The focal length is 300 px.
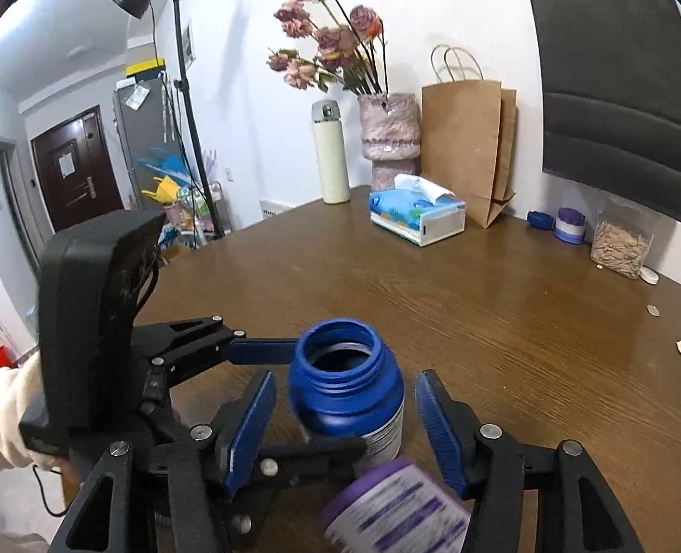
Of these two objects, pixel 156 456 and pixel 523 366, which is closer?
pixel 156 456

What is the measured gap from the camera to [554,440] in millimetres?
151

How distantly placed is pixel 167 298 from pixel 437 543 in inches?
17.76

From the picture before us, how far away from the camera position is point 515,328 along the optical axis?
0.858 feet

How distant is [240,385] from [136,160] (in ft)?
8.834

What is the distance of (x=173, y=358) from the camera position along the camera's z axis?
0.461 feet

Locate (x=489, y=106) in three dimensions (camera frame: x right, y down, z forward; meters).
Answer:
(0.248, -0.293, 0.396)

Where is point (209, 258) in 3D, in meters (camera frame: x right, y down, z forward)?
(-0.239, -0.035, 0.502)

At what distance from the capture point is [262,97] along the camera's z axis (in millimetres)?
1019

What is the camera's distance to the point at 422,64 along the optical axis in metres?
0.507

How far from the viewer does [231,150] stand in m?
1.436

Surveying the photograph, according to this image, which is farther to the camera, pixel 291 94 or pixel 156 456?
pixel 291 94

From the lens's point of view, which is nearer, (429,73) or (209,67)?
(429,73)

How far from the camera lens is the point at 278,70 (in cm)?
63.2

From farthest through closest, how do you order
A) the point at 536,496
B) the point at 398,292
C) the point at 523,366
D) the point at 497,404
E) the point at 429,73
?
the point at 429,73 → the point at 398,292 → the point at 523,366 → the point at 497,404 → the point at 536,496

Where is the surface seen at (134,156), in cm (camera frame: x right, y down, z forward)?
(-179.8, -108.6, 198.3)

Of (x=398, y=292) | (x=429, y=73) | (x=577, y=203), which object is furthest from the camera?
(x=429, y=73)

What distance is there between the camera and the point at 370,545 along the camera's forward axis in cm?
8.3

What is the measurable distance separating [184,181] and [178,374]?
2.268 m

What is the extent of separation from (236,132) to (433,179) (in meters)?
1.169

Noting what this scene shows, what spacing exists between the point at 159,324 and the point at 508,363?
281 millimetres

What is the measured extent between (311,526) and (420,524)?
8.6 cm

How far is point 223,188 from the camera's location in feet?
5.771
